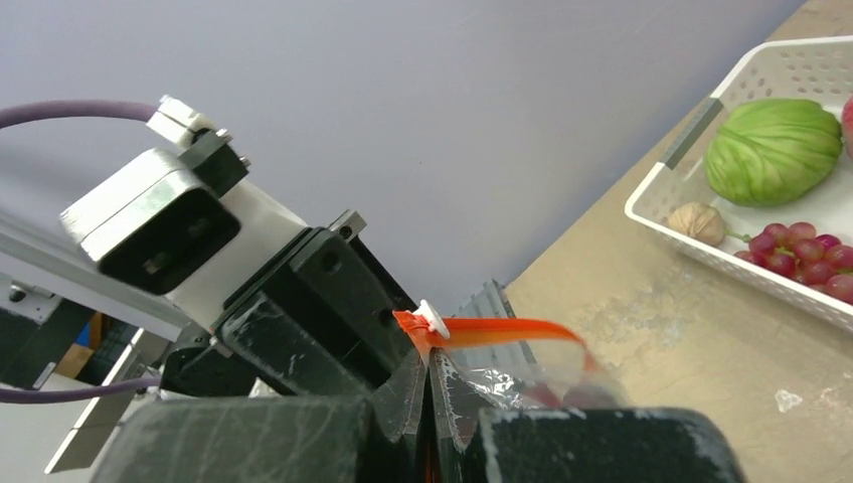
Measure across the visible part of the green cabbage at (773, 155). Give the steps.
Real size ≈ 9.2 cm
Endpoints: (773, 99), (773, 205)
Size in pixels = 205 - 99 = 106 px
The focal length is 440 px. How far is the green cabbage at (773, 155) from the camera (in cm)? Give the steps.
Distance from the camera = focal length · real size / size in pixels = 440 · 9.2 / 106 = 38.2 cm
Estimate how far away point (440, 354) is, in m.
0.130
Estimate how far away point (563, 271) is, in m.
0.597
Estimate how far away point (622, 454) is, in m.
0.031
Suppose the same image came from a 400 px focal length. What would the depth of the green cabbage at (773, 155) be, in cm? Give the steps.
Distance from the camera = focal length · real size / size in pixels = 400 · 9.2 / 106 = 34.7 cm
